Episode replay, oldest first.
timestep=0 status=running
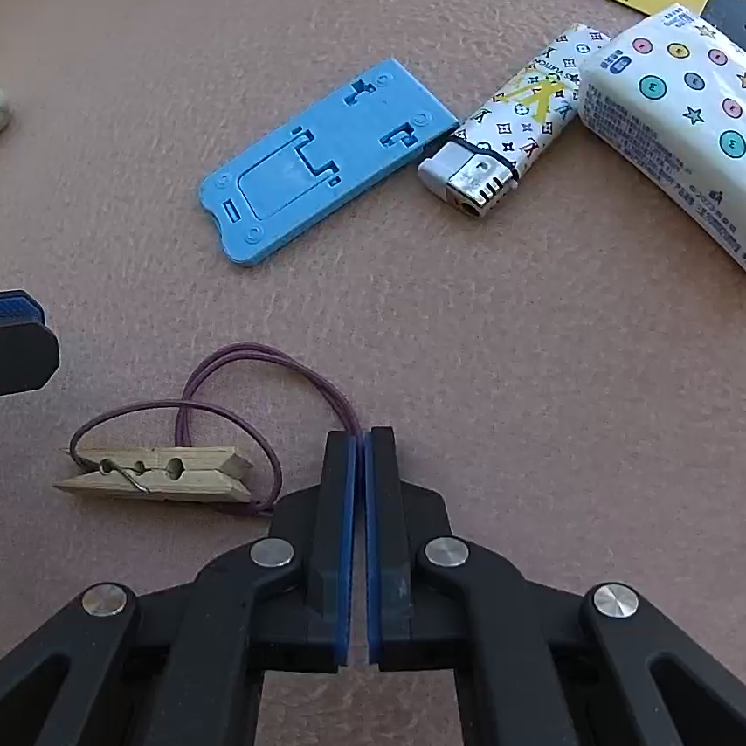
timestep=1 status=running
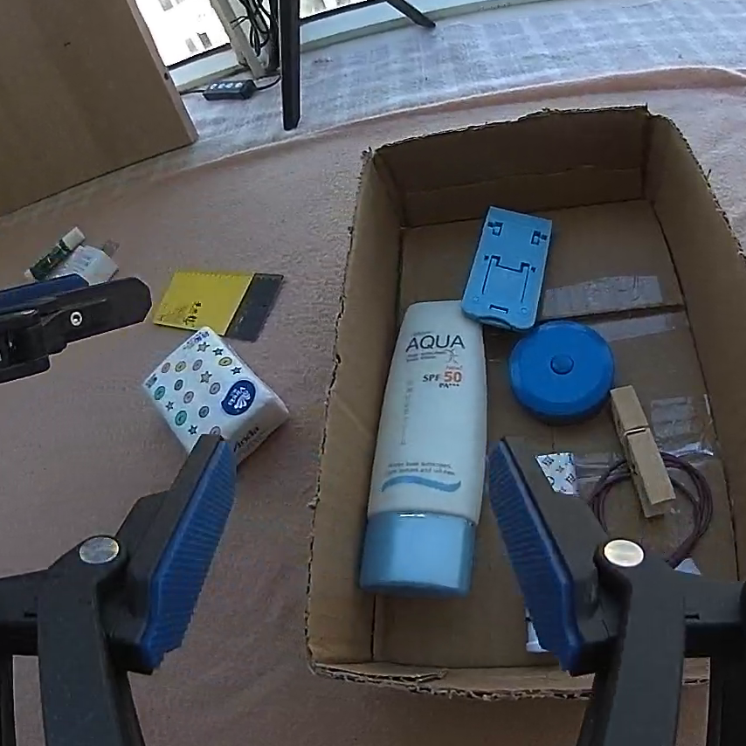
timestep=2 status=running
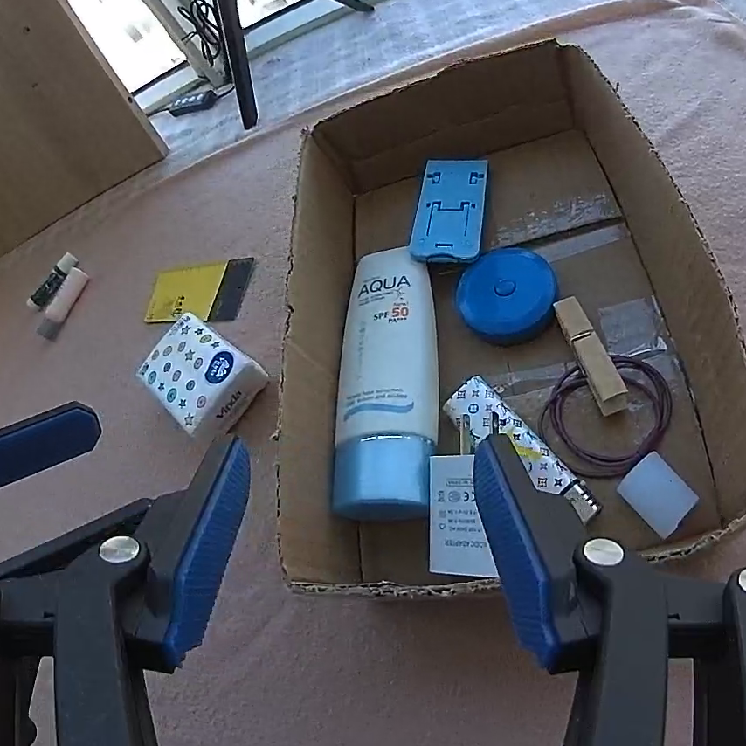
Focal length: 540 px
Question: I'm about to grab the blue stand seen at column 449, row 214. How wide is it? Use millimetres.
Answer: approximately 38 millimetres

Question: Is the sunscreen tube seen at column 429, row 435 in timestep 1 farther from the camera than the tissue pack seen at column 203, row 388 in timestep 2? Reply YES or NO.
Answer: NO

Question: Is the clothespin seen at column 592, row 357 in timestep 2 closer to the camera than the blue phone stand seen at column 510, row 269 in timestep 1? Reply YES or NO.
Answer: YES

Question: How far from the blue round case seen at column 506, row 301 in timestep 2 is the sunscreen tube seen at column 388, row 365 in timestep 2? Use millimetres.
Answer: approximately 64 millimetres

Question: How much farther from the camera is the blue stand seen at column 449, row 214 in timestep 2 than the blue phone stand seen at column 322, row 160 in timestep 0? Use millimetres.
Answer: 131 millimetres

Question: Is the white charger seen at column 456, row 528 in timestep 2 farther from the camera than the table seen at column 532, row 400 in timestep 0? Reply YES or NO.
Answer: YES

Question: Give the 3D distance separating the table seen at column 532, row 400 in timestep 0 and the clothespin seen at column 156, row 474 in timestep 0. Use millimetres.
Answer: approximately 94 millimetres

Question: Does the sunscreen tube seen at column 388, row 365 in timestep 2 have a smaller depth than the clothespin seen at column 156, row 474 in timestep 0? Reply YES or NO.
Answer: NO

